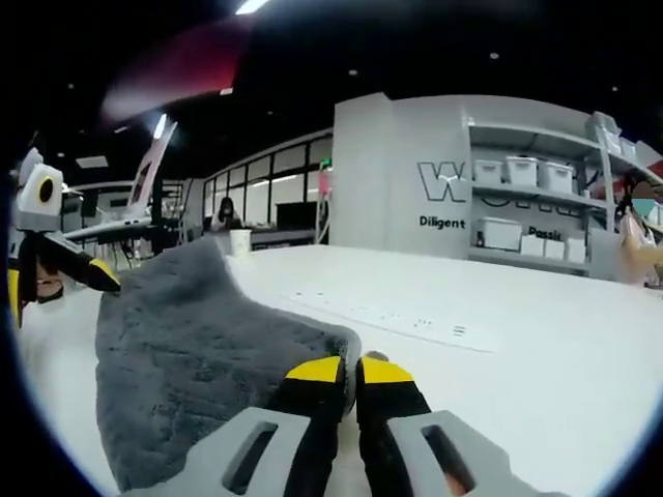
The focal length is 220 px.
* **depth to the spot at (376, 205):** 2.56 m
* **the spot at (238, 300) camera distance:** 0.21 m
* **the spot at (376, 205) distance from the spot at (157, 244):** 2.35 m
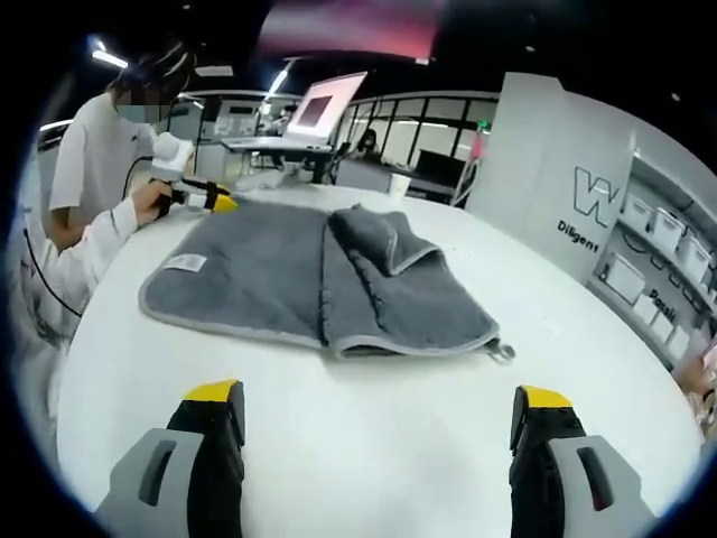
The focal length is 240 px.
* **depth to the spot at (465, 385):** 0.17 m
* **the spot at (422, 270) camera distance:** 0.27 m
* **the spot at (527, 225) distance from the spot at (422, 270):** 2.59 m
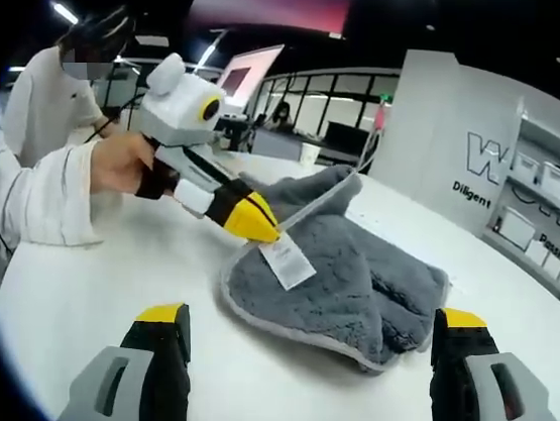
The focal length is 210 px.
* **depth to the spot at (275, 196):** 0.29 m
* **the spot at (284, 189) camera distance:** 0.29 m
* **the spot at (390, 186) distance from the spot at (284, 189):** 2.65 m
